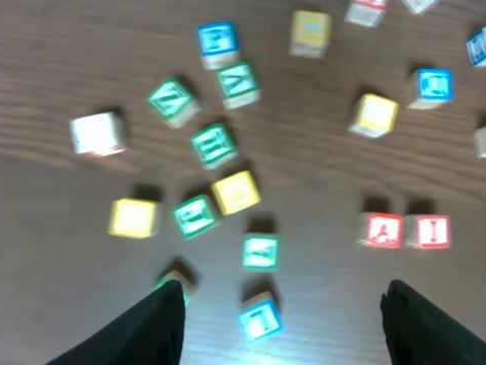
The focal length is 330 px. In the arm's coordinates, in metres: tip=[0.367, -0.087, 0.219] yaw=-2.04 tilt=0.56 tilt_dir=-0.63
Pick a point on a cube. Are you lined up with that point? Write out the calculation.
Cube: at (312, 23)
Where the gripper would land: (257, 243)
Offset right in the image ≈ 0.047 m
Offset up in the image ≈ 0.202 m
Image right, in the arm's axes = (cos(yaw), sin(yaw)) = (cos(-2.04), sin(-2.04)) = (-0.452, -0.892)
Image up, in the arm's axes = (-sin(yaw), cos(yaw)) = (0.892, -0.452)
Move = offset right · image right + offset up · image up = 0.047 · (-0.452, -0.892) + 0.202 · (0.892, -0.452) = (0.159, -0.133) m
Goal = tip + move = (0.367, -0.087) + (0.159, -0.133) = (0.526, -0.220) m
Distance to move = √(0.159² + (-0.133)²) = 0.207 m
Lined up (within 0.02 m)? 0.207 ≥ 0.02, so no
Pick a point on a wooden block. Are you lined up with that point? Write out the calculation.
Wooden block: at (377, 107)
Where the gripper would land: (257, 243)
Offset right in the image ≈ 0.108 m
Offset up in the image ≈ 0.124 m
Image right, in the arm's axes = (cos(yaw), sin(yaw)) = (cos(-2.04), sin(-2.04)) = (-0.452, -0.892)
Image up, in the arm's axes = (-sin(yaw), cos(yaw)) = (0.892, -0.452)
Move = offset right · image right + offset up · image up = 0.108 · (-0.452, -0.892) + 0.124 · (0.892, -0.452) = (0.062, -0.152) m
Goal = tip + move = (0.367, -0.087) + (0.062, -0.152) = (0.429, -0.239) m
Distance to move = √(0.062² + (-0.152)²) = 0.164 m
Lined up (within 0.02 m)? 0.164 ≥ 0.02, so no
